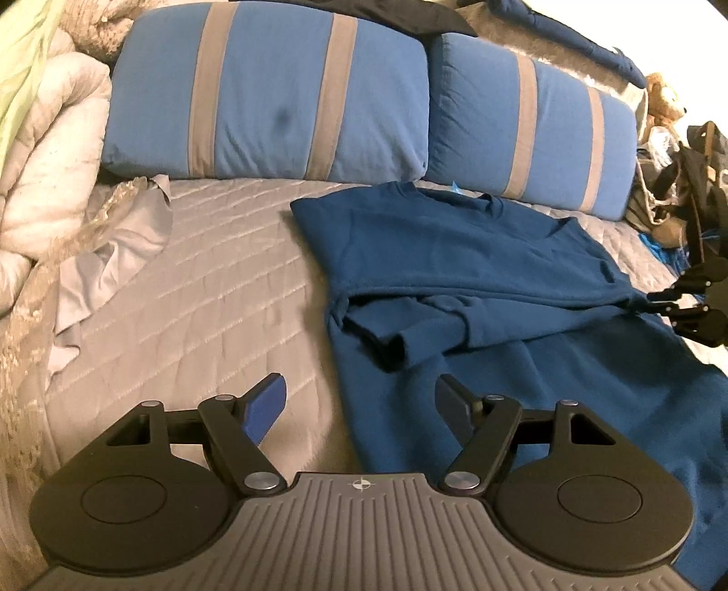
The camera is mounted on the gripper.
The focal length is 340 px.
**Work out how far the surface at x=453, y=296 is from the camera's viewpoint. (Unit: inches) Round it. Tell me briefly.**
The distance between the lens and the surface at x=453, y=296 is 11 in.

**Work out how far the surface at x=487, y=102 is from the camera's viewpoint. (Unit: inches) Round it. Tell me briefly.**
The distance between the lens and the surface at x=487, y=102 is 20 in.

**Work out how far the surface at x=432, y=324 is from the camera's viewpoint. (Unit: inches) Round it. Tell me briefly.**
The distance between the lens and the surface at x=432, y=324 is 9 in.

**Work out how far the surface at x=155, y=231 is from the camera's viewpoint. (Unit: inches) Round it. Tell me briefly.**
The distance between the lens and the surface at x=155, y=231 is 14 in.

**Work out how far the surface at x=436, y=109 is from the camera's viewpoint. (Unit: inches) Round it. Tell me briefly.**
The distance between the lens and the surface at x=436, y=109 is 21 in.

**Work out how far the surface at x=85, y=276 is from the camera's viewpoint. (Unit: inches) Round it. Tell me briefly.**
The distance between the lens and the surface at x=85, y=276 is 10 in.

